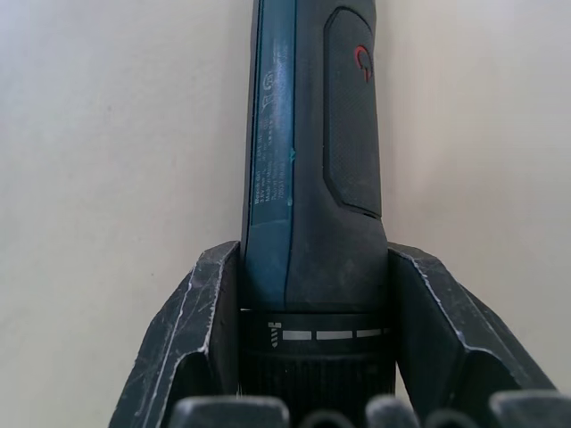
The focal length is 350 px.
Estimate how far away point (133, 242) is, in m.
0.11
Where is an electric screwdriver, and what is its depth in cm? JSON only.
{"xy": [314, 290], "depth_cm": 7.4}
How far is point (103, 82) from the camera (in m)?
0.12
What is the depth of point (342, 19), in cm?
9.3
